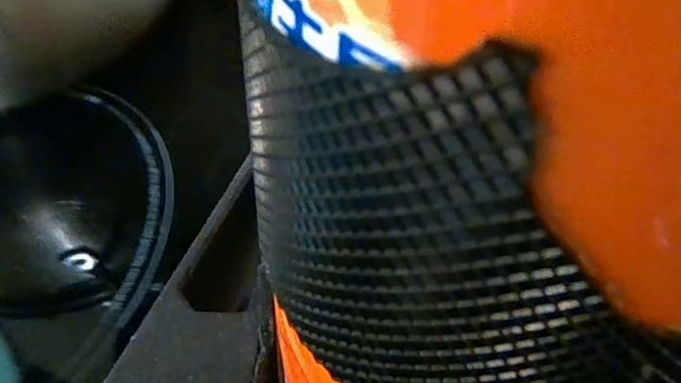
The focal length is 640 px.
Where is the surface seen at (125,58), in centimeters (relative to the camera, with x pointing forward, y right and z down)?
(31.0, -10.3, -6.4)

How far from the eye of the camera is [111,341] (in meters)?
0.214

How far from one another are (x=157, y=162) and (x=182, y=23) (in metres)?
0.095

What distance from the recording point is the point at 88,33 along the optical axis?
0.292m

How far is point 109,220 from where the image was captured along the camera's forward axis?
9.73 inches

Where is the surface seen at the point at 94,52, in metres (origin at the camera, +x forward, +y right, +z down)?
(0.299, -0.113, -0.065)

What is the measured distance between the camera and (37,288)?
23.4 cm

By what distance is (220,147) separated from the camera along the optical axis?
0.866 ft

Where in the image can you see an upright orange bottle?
[638,88]

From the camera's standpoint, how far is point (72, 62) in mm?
295

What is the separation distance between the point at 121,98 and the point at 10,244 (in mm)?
78

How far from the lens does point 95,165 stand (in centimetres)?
26.9

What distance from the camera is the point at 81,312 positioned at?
0.223 meters
